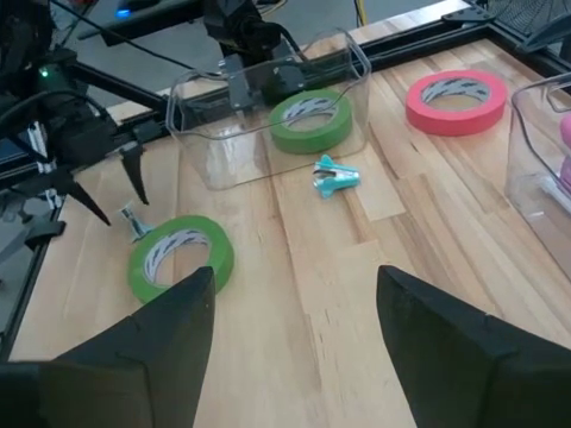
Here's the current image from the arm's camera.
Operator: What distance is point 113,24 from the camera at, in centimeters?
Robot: Roughly 100.0 cm
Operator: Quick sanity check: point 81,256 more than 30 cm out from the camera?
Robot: Yes
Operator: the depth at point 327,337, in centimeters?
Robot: Roughly 35.1 cm
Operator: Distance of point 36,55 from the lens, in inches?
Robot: Roughly 16.2 in
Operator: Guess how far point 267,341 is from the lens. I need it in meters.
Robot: Roughly 0.360 m
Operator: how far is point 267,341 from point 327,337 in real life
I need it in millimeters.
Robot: Roughly 57 mm
